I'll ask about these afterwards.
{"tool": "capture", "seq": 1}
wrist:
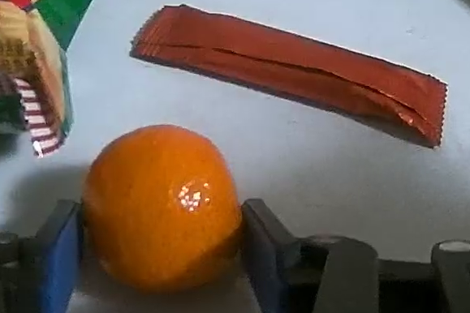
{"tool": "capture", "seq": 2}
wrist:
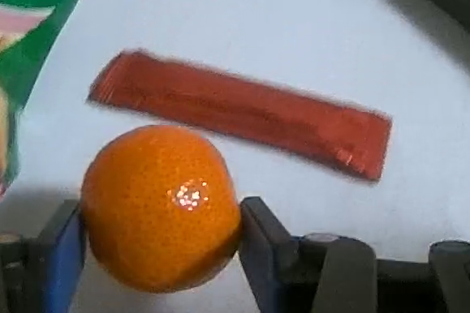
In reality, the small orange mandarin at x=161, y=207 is 34 mm wide.
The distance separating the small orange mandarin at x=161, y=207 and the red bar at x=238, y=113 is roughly 106 mm.
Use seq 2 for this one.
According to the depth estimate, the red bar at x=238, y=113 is 227 mm from the camera.
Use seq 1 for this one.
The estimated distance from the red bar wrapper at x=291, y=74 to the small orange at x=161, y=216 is 101 mm.
